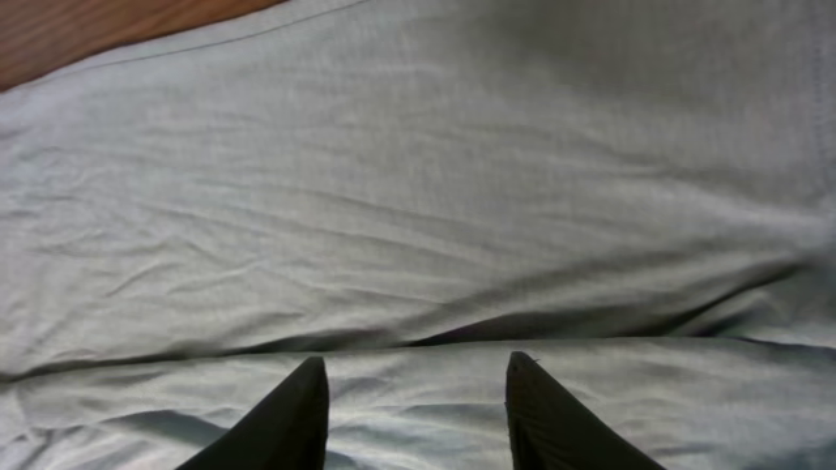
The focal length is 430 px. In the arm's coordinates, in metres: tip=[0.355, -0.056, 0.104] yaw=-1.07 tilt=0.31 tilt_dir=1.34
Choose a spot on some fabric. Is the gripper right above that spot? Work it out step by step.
Fabric: pixel (353, 178)
Spot straight below the gripper: (470, 253)
Error right in the image ≈ -0.059 m
Error up in the image ≈ 0.034 m
Image right, in the arm's axes = (cos(yaw), sin(yaw)) = (cos(-1.07), sin(-1.07)) = (0.480, -0.877)
Image up, in the arm's axes = (-sin(yaw), cos(yaw)) = (0.877, 0.480)
Move = error right * image right + error up * image up = -0.059 * (0.480, -0.877) + 0.034 * (0.877, 0.480) = (0.001, 0.068) m
Target = tip + move = (0.355, -0.056) + (0.001, 0.068) = (0.356, 0.012) m
Length of the move = sqrt(0.001^2 + 0.068^2) = 0.068 m
Lined up (within 0.02 m)? 0.068 >= 0.02, so no
